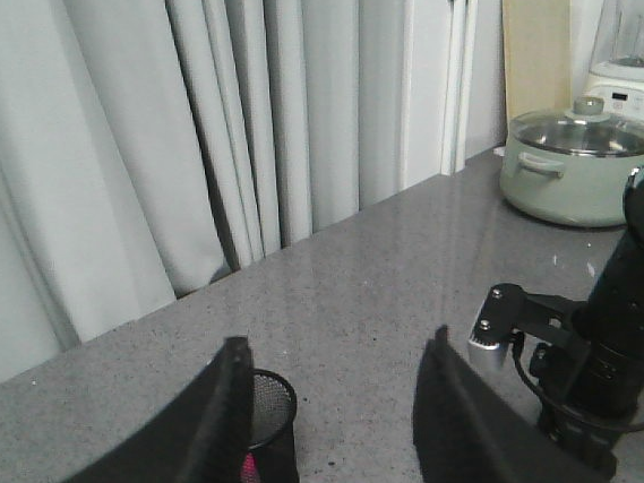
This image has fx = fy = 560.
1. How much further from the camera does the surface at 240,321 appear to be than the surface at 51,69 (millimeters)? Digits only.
159
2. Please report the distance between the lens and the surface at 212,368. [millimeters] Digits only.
97
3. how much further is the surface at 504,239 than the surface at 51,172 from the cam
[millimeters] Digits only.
274
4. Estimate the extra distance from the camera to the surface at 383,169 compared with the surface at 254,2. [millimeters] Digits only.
297
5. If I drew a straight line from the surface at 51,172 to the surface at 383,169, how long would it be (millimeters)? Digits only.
568
